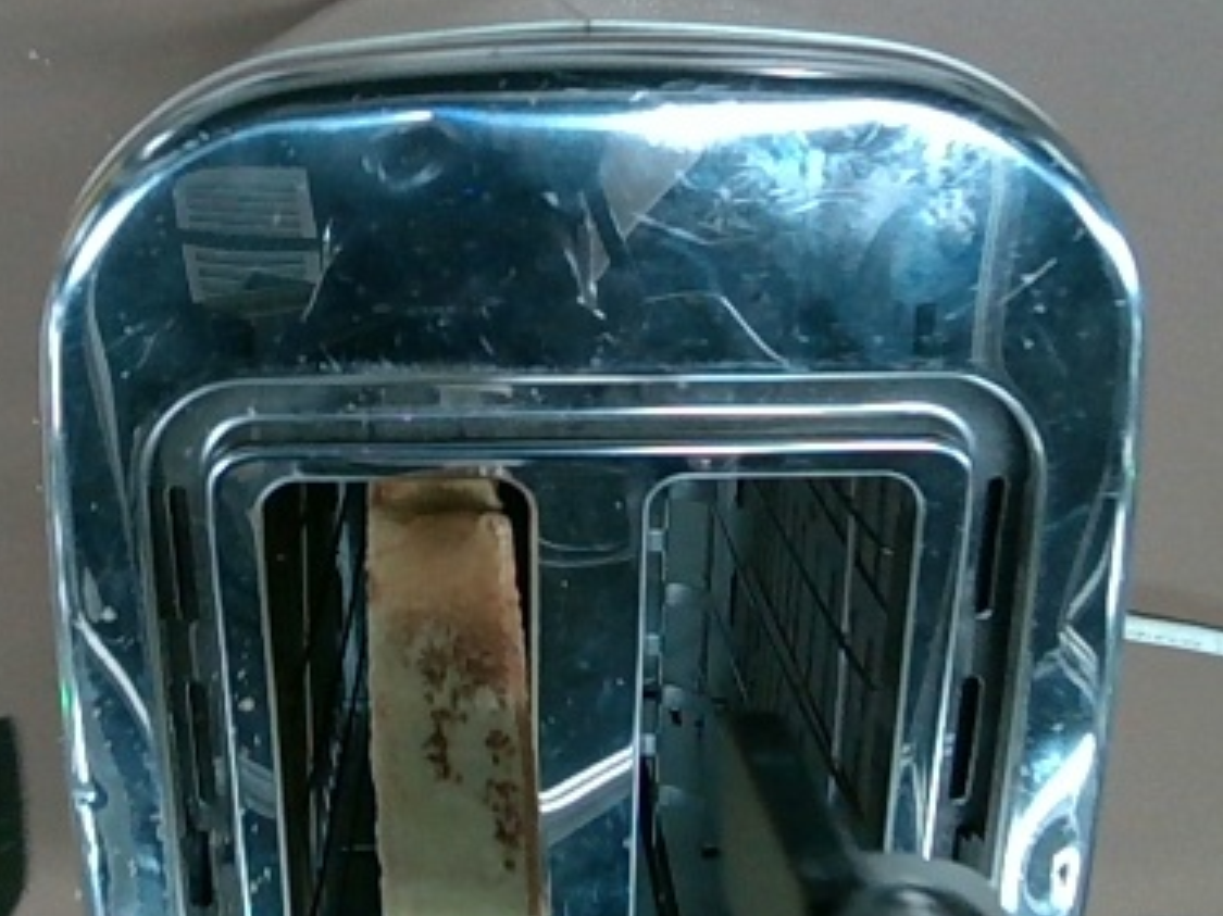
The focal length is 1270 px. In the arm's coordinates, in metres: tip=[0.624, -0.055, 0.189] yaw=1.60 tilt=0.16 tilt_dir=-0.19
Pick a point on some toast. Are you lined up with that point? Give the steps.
Toast: pixel (454, 754)
Spot straight below the gripper: (371, 744)
Error right in the picture: about 0.010 m
Error up in the picture: about 0.004 m
Picture right, in the arm's axes = (cos(yaw), sin(yaw)) = (cos(1.60), sin(1.60)) = (-0.029, 1.000)
Picture up, in the arm's axes = (-sin(yaw), cos(yaw)) = (-1.000, -0.029)
Move = error right * picture right + error up * picture up = 0.010 * (-0.029, 1.000) + 0.004 * (-1.000, -0.029) = (-0.004, 0.010) m
Goal = tip + move = (0.624, -0.055) + (-0.004, 0.010) = (0.620, -0.045) m
Distance to move = sqrt((-0.004)^2 + 0.010^2) = 0.011 m
Lined up (within 0.02 m)? 0.011 < 0.02, so yes
